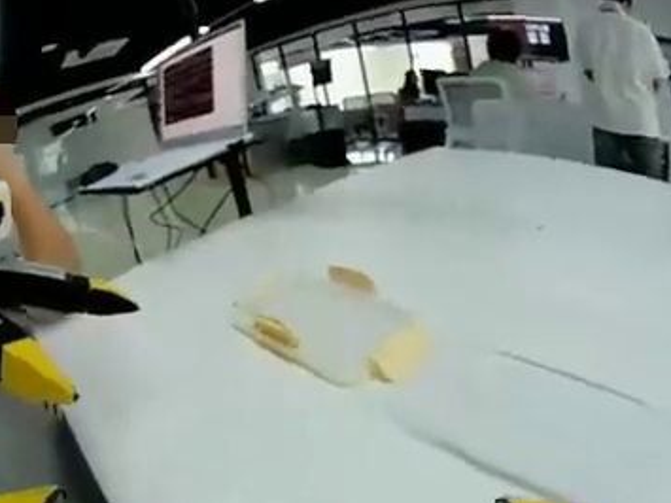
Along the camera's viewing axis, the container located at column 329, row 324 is 36 centimeters out.
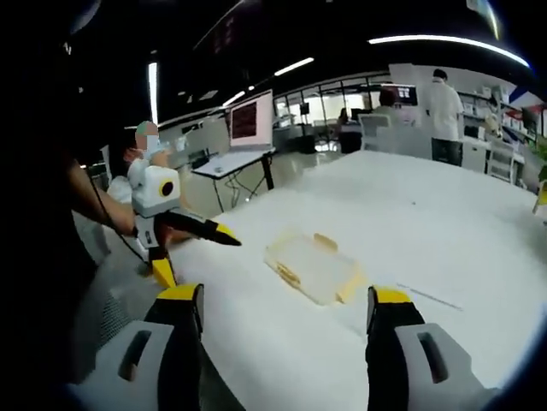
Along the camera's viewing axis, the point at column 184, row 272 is 36 centimeters out.
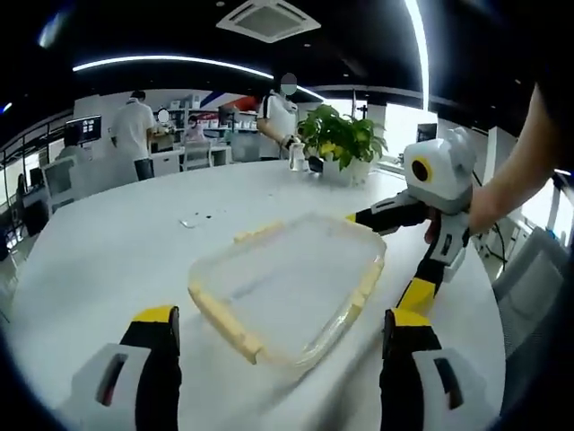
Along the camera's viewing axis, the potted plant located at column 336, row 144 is 62 centimeters out.
